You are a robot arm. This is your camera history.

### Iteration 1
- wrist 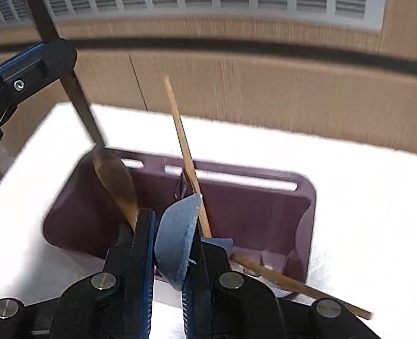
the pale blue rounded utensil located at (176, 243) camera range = 9.2 cm
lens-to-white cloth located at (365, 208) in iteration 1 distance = 31.0 cm

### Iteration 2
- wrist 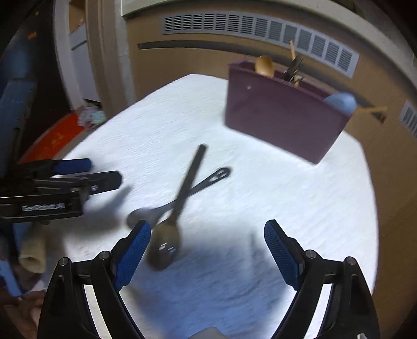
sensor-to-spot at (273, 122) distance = 20.7 cm

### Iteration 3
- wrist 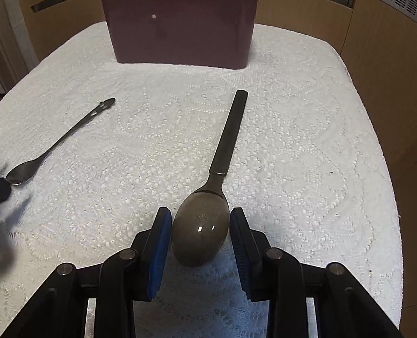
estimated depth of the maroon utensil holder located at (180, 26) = 19.8 cm
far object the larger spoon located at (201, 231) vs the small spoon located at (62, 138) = the small spoon
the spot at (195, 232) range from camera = 10.9 cm
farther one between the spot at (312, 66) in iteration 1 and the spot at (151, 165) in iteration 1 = the spot at (312, 66) in iteration 1
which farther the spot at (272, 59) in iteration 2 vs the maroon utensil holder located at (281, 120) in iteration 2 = the spot at (272, 59) in iteration 2
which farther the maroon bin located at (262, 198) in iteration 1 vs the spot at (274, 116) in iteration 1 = the spot at (274, 116) in iteration 1
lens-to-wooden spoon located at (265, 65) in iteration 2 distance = 20.0 cm
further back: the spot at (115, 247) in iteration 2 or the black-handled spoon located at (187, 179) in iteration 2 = the black-handled spoon located at (187, 179) in iteration 2
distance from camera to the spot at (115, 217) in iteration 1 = 30.5 cm
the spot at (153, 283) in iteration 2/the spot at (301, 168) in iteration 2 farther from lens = the spot at (301, 168) in iteration 2
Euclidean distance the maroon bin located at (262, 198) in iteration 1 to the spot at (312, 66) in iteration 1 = 17.2 cm
